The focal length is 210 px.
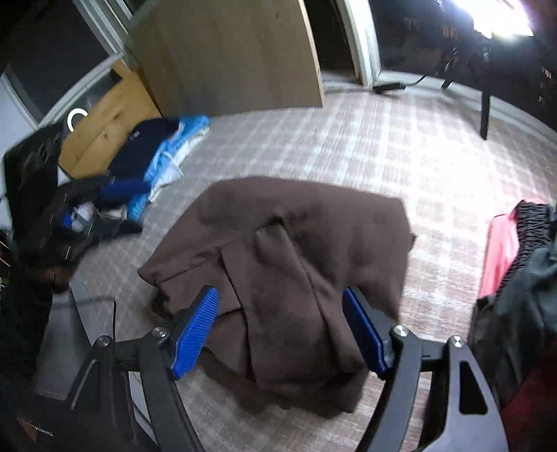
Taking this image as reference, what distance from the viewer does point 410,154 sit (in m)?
0.250

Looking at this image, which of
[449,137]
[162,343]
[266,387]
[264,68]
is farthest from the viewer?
[264,68]

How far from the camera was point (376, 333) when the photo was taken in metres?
0.070

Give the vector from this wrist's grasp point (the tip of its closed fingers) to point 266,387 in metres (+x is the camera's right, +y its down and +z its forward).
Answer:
(-0.011, 0.090, 0.013)

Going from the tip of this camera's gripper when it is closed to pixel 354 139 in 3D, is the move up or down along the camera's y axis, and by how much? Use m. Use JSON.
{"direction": "up", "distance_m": 0.184}

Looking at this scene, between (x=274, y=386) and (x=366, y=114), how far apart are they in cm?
40.7

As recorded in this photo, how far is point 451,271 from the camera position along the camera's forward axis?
173 millimetres

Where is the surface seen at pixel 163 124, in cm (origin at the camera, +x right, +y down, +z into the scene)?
(-27.9, -26.2, 41.6)

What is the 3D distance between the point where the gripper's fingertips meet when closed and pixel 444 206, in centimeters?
22.6

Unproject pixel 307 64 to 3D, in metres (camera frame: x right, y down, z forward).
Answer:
(0.052, -0.302, 0.293)

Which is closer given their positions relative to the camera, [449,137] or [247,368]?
[247,368]

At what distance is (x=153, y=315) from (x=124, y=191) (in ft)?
0.827

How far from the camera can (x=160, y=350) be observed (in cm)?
5.9

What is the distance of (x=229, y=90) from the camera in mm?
405

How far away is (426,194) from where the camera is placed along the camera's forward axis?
0.219 metres

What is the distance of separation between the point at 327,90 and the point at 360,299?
0.445 m

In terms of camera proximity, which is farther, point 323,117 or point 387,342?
point 323,117

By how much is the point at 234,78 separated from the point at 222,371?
1.701ft

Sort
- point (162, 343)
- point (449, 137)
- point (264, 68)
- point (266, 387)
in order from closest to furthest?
point (162, 343)
point (266, 387)
point (449, 137)
point (264, 68)

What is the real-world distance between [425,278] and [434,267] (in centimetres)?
1.8

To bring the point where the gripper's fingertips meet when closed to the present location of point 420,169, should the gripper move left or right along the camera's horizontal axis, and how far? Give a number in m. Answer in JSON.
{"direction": "right", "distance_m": 0.190}

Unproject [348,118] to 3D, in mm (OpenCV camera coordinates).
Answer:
(122, -201, 324)

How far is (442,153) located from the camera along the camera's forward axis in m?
0.229

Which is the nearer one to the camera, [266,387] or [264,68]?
[266,387]

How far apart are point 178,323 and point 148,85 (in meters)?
0.742

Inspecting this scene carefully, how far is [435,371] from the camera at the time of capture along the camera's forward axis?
2.10 inches

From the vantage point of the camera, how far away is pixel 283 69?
0.316 metres
